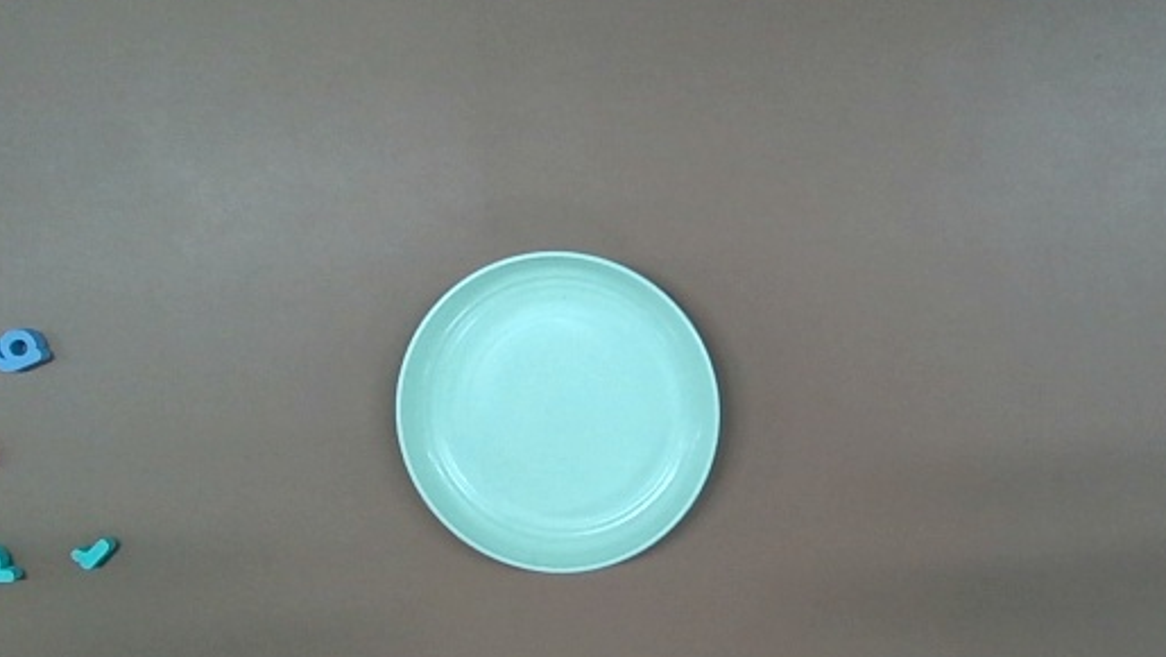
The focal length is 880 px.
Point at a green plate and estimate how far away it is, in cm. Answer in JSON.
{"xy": [555, 413], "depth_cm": 55.6}
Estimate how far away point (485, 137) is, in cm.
53.4
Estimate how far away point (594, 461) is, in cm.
56.1
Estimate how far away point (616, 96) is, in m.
0.529
